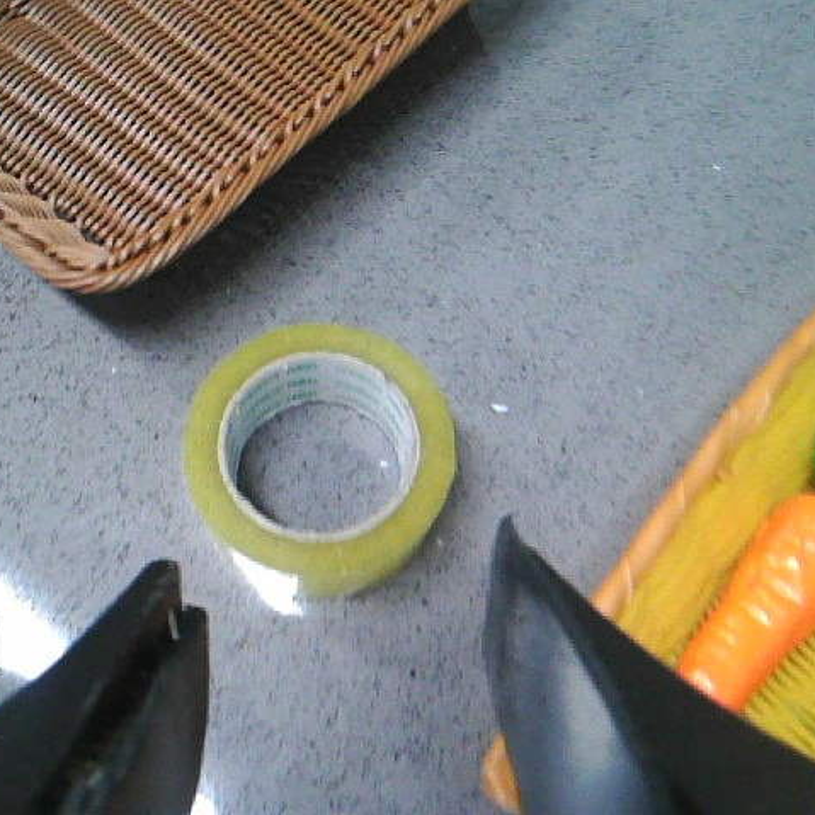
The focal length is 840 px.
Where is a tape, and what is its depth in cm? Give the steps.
Position in the image: (298, 364)
Opposite edges: (208, 378), (431, 522)
Span in the image = sqrt((431 - 208)**2 + (522 - 378)**2) = 265 px
True span ~ 10.9 cm
Depth = focal length * true span / span in the image = 840 * 10.9 / 265 = 34.6 cm
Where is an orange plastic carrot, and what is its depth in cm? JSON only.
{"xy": [803, 560], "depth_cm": 32.5}
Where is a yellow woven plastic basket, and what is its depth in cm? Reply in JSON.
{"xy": [751, 461], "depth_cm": 33.8}
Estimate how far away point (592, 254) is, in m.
0.432
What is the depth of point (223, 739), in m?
0.337
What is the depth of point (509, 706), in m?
0.099
